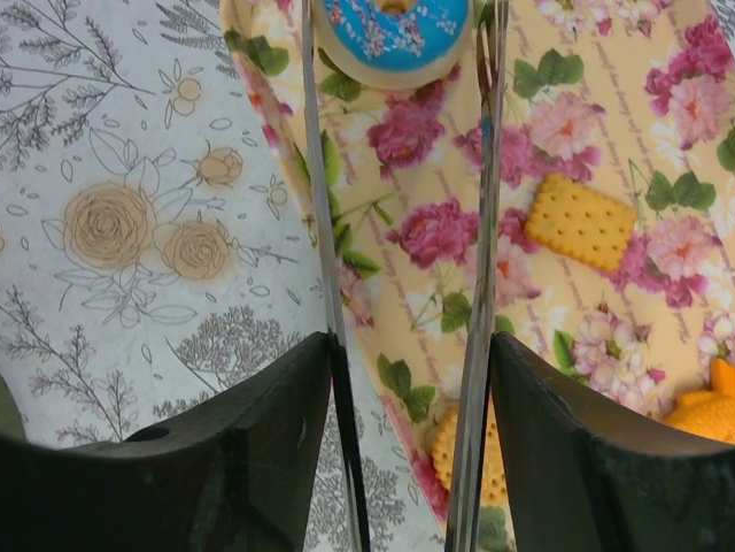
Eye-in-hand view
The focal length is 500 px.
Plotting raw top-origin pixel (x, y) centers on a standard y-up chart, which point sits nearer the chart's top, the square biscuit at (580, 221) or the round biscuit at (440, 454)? The round biscuit.
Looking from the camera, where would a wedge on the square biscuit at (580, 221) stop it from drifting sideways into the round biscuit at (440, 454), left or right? Left.
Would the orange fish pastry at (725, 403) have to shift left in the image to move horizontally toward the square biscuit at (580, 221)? Yes.
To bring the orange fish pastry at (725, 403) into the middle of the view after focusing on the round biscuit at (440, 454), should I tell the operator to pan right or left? Right.
